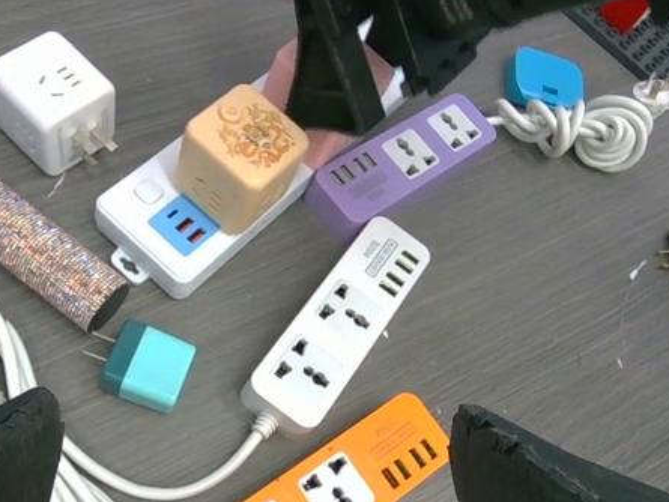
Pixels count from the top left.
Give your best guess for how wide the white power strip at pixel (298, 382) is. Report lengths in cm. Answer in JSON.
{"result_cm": 4.8}

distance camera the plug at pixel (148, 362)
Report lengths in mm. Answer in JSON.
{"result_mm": 369}

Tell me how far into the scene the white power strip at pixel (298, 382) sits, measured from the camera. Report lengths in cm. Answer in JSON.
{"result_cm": 38.1}

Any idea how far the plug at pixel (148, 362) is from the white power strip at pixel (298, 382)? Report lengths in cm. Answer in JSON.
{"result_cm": 8.7}

